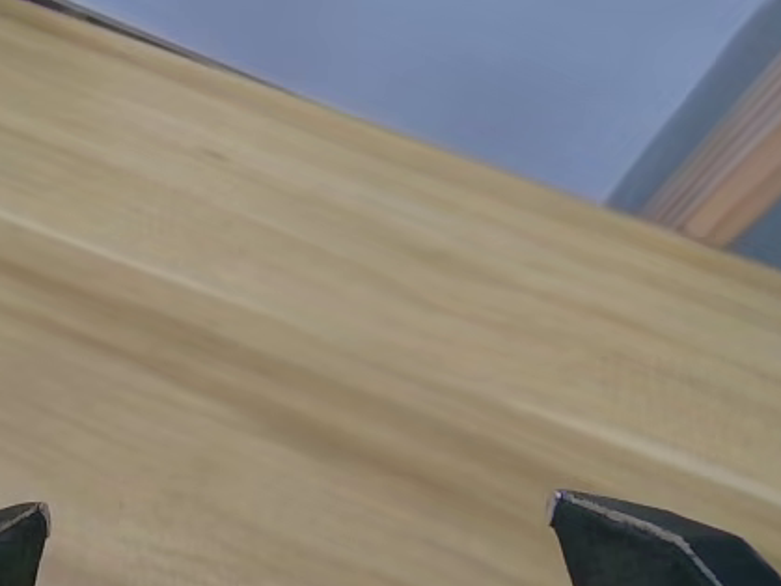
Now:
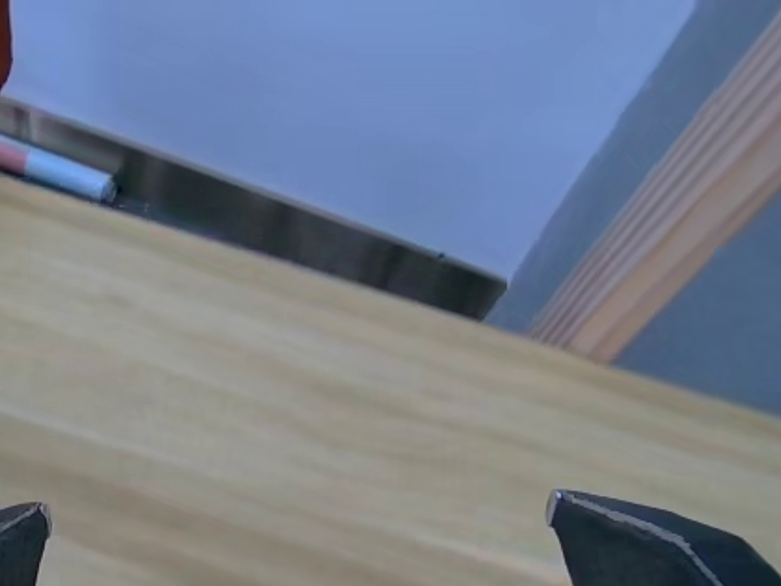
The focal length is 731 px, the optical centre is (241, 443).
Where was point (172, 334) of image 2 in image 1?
[267, 191]
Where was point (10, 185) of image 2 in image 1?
[106, 36]
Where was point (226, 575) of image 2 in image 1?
[315, 424]
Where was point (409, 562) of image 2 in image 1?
[503, 428]
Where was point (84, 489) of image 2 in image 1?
[175, 332]
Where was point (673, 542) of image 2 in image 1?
on the gripper
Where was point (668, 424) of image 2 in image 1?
out of view
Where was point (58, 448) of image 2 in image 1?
[150, 292]
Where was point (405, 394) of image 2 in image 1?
[507, 267]
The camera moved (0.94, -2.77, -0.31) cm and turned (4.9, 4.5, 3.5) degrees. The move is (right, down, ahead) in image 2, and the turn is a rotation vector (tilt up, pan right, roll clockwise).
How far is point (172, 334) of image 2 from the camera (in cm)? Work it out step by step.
Same point in image 1: (267, 191)
Lens distortion: small
With the camera's turn undone = (267, 191) rotated by (-4.9, -4.5, -3.5) degrees = (196, 260)
Disparity in y = 260 − 334 = -74 px
Pixels from centre = 260 − 443 = -183 px
Depth = (focal length × move down − pixels from centre × move ahead) / disparity = (731 × (-2.77) − (-183) × (-0.31)) / (-74) = (-2024.87 − 56.73) / (-74) = -2081.6 / (-74) = 28.1 cm
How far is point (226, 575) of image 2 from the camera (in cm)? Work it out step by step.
Same point in image 1: (315, 424)
Lens distortion: small
With the camera's turn undone = (315, 424) rotated by (-4.9, -4.5, -3.5) degrees = (258, 484)
Disparity in y = 484 − 575 = -91 px
Pixels from centre = 484 − 443 = 41 px
Depth = (focal length × move down − pixels from centre × move ahead) / disparity = (731 × (-2.77) − 41 × (-0.31)) / (-91) = (-2024.87 − (-12.71)) / (-91) = -2012.16 / (-91) = 22.1 cm
